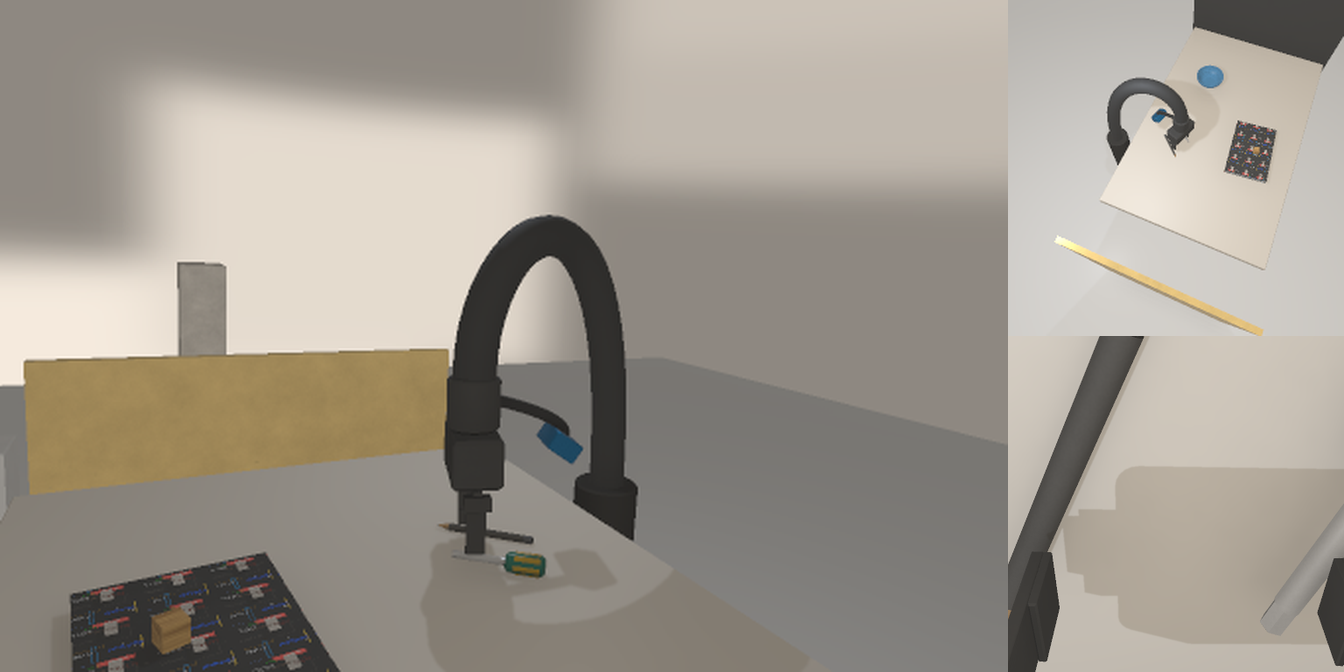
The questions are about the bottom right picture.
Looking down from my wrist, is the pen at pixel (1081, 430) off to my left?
Yes.
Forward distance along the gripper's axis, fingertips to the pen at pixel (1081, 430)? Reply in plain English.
The forward distance from the fingertips along the approach axis to the pen at pixel (1081, 430) is 0.008 meters.
